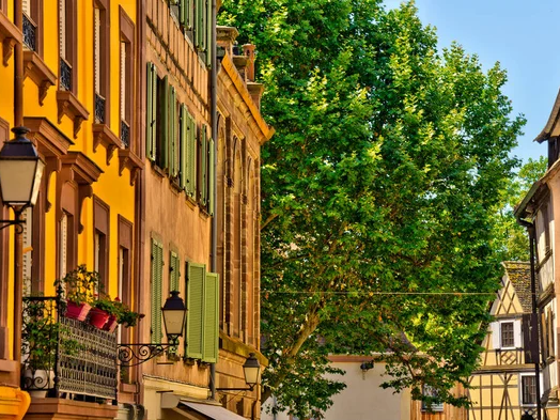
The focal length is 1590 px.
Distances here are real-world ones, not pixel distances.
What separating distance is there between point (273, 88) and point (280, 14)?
1948mm

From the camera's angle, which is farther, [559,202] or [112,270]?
[559,202]

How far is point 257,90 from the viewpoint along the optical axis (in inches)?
1325

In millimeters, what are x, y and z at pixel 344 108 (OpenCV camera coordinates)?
(1616, -2538, 39667)

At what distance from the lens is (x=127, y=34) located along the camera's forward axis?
1949 centimetres

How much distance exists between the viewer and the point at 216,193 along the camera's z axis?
27853mm

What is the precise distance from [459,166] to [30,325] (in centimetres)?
2949

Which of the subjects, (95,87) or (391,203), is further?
(391,203)

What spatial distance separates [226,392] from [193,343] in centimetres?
477

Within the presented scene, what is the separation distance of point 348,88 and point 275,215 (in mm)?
4003

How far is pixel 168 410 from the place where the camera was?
2224cm

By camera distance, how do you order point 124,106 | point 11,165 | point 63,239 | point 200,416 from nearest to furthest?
1. point 11,165
2. point 63,239
3. point 124,106
4. point 200,416

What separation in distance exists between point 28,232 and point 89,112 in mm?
2802

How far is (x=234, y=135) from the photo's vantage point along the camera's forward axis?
30948 mm

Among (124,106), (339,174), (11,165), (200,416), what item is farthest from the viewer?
(339,174)

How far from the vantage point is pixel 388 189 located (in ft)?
131

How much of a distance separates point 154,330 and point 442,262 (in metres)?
20.7

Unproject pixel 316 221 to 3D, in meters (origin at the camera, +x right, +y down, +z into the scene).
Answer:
(0.93, 0.30, 39.94)

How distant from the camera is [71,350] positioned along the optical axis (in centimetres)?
1329

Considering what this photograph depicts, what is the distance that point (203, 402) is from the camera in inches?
973

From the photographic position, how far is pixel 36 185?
9647 mm

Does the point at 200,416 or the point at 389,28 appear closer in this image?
the point at 200,416

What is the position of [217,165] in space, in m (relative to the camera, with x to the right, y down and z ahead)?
(-1.15, -0.83, 29.18)
